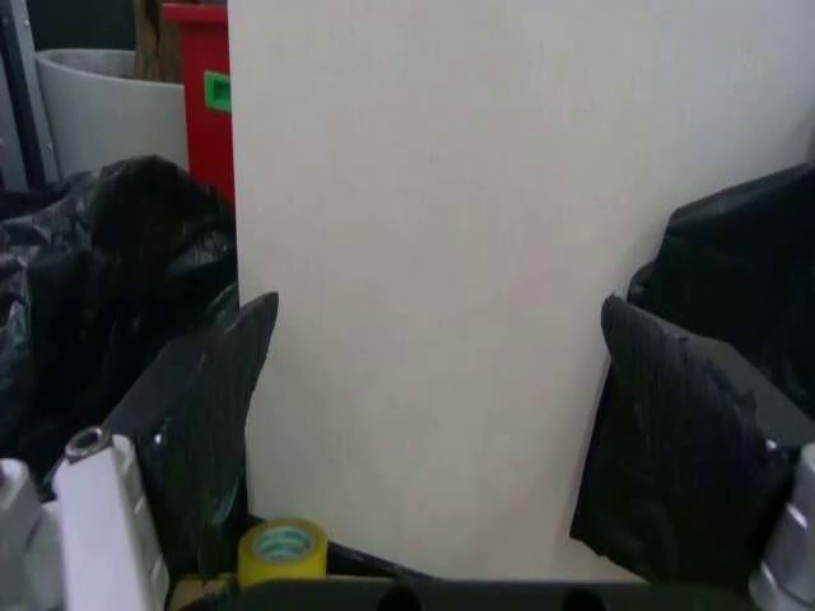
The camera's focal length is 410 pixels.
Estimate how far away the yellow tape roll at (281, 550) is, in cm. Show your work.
Physical span ≈ 11.6 cm
Endpoints: (239, 556), (326, 545)
Apparent span = √((326 - 239)² + (556 - 545)²) = 88 px
Depth = focal length × physical span / apparent span = 410 × 11.6 / 88 = 54.0 cm
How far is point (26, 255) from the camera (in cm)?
37.7
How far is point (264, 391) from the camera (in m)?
0.58
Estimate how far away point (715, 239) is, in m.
0.38
